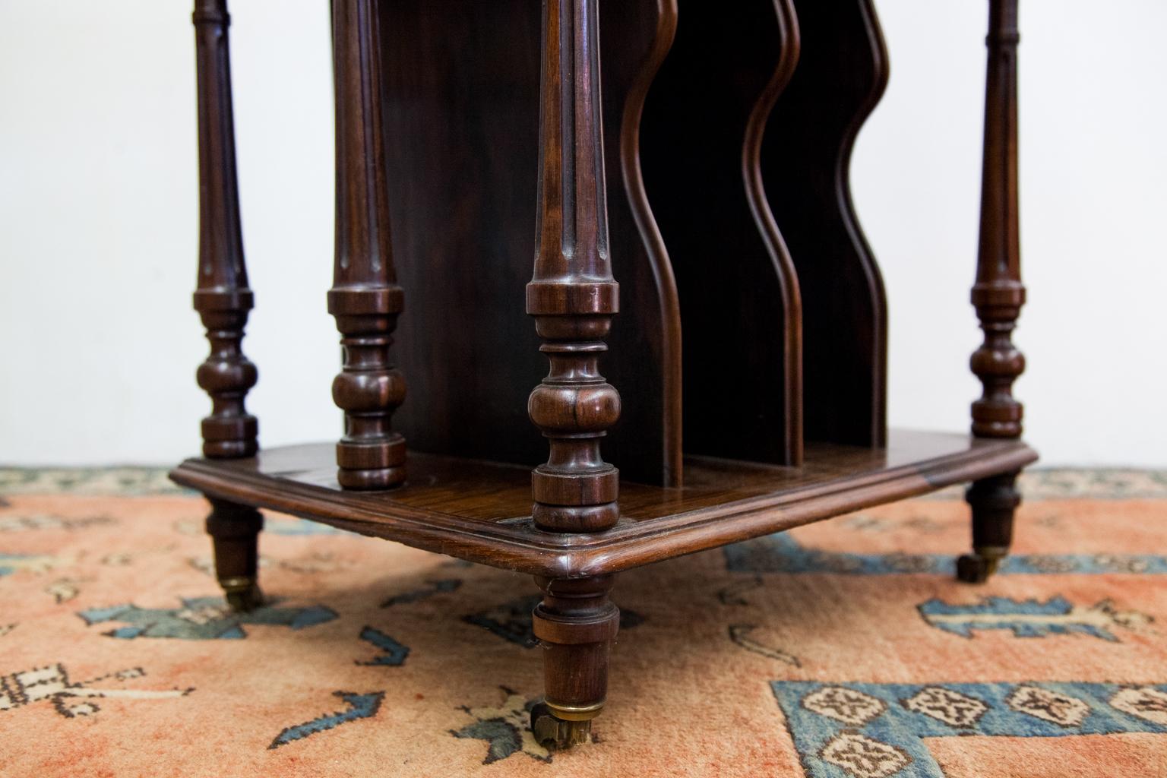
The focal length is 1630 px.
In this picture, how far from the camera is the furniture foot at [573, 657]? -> 948 millimetres
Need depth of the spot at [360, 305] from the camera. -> 1038 millimetres
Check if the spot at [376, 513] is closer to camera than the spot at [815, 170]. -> yep
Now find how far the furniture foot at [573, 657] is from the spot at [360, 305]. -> 265 millimetres
